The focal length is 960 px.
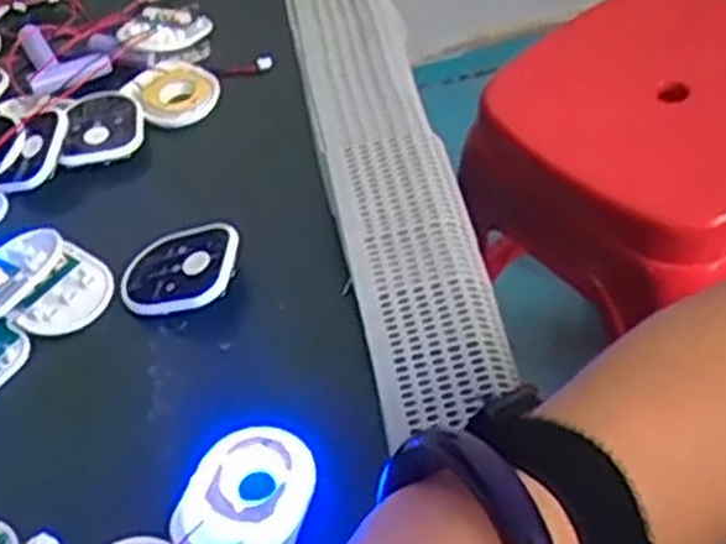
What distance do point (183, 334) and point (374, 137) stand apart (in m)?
0.15

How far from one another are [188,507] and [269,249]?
5.62 inches

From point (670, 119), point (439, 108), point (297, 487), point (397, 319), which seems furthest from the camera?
point (439, 108)

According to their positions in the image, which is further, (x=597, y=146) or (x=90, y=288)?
(x=597, y=146)

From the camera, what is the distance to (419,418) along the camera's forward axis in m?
0.39

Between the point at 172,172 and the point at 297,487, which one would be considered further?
the point at 172,172

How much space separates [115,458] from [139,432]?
0.01 metres

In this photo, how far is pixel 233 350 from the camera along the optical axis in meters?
0.42

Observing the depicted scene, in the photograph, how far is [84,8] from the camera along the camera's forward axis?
630 mm

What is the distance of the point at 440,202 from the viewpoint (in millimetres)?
462

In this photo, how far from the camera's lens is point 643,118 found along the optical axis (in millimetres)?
884

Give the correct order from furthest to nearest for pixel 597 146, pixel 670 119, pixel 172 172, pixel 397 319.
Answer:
pixel 597 146 → pixel 670 119 → pixel 172 172 → pixel 397 319

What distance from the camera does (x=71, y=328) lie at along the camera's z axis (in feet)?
1.44

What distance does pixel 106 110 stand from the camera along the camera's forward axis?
0.53 meters

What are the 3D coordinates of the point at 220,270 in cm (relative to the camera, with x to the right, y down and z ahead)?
(-6.4, -0.1, 43.3)

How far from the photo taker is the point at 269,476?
1.229ft

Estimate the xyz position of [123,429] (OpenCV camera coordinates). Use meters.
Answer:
(-0.103, 0.068, 0.408)

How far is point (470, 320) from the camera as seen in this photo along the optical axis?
16.32 inches

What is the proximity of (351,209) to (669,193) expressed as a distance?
580mm

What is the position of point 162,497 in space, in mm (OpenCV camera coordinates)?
(-80, 90, 382)

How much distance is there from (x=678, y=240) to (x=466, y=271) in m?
0.36
